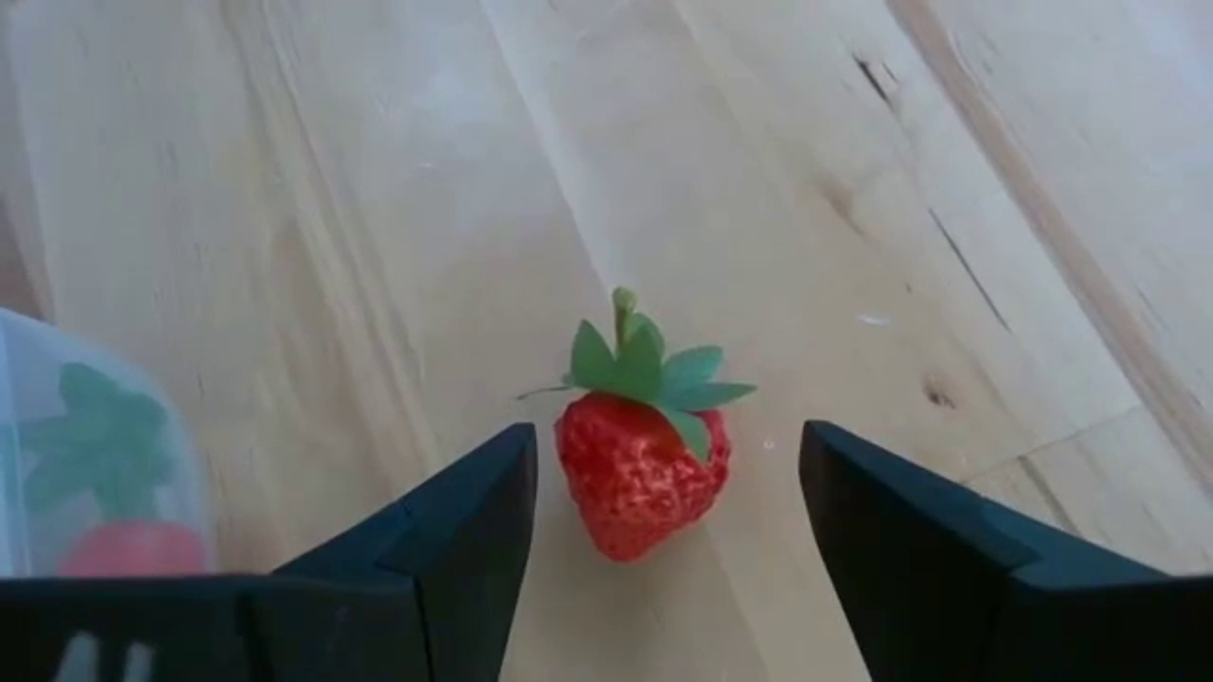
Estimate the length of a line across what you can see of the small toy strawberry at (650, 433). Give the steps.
Real size ~ 3.0 cm
Edge pixels: (568, 408), (729, 458)
Size in pixels = sqrt((729 - 568)**2 + (458 - 408)**2) = 169 px
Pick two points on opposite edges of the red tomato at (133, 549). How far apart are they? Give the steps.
Real size ~ 2.7 cm
Edge pixels: (72, 549), (205, 549)
Size in pixels = 205 - 72 = 133 px
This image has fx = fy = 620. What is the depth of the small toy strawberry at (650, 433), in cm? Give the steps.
Distance from the camera = focal length * real size / size in pixels = 620 * 3.0 / 169 = 11.0 cm
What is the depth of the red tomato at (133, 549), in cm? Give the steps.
Distance from the camera = focal length * real size / size in pixels = 620 * 2.7 / 133 = 12.6 cm
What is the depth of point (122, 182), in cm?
16.4
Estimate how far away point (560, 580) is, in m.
0.128
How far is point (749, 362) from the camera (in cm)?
13.2
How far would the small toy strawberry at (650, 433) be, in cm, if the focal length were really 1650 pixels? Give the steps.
Distance from the camera = focal length * real size / size in pixels = 1650 * 3.0 / 169 = 29.3 cm
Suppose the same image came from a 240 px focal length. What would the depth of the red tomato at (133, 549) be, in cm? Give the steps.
Distance from the camera = focal length * real size / size in pixels = 240 * 2.7 / 133 = 4.9 cm
